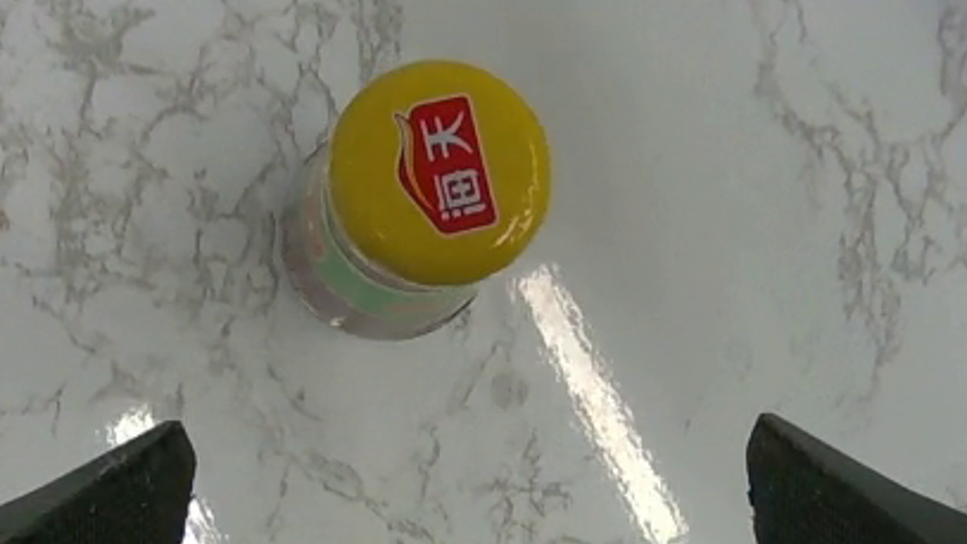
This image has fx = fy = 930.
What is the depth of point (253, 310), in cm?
31.3
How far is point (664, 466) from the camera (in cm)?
33.8
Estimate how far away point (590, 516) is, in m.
0.33
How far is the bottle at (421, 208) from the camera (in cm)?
13.0
